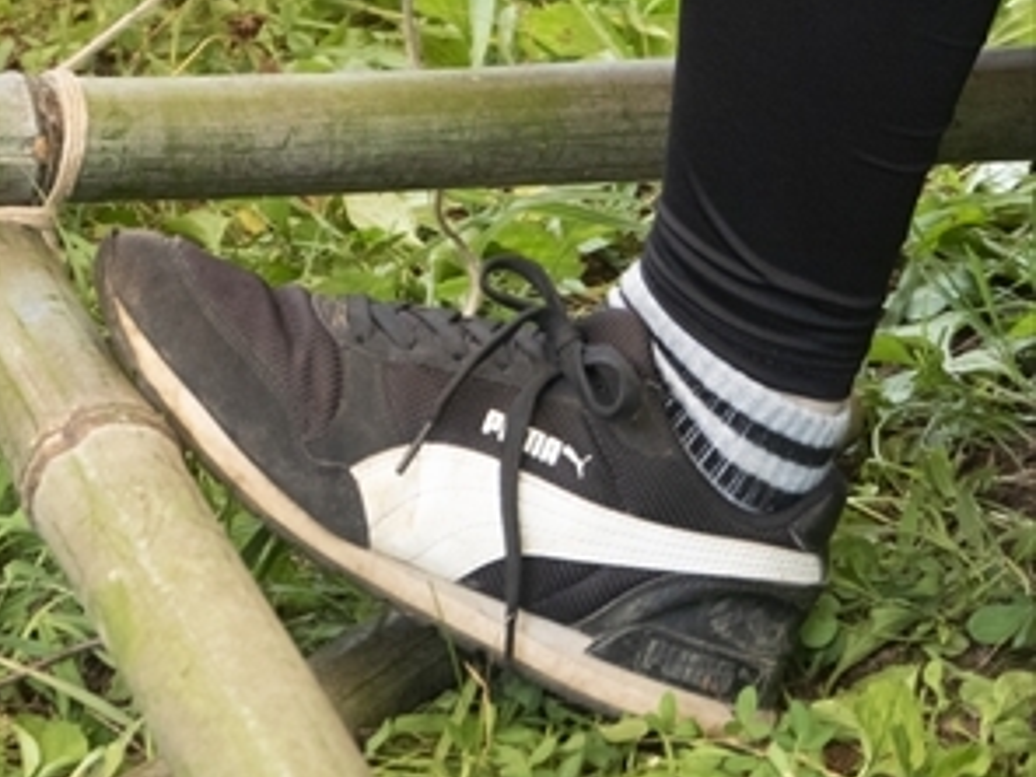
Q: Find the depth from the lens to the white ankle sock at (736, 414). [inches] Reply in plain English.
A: In this image, the depth of the white ankle sock at (736, 414) is roughly 57.6 inches.
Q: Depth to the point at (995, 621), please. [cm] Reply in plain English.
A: Relative to the camera, the point at (995, 621) sits at a depth of 155.1 centimetres.
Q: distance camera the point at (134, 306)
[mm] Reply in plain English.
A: The camera sees the point at (134, 306) at a depth of 1518 millimetres.
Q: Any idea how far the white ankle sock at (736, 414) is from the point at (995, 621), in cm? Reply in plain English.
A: The vector from the white ankle sock at (736, 414) to the point at (995, 621) has a length of 15.9 centimetres.
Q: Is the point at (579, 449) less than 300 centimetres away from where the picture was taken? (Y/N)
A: Y
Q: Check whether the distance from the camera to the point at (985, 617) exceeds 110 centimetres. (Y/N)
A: Y
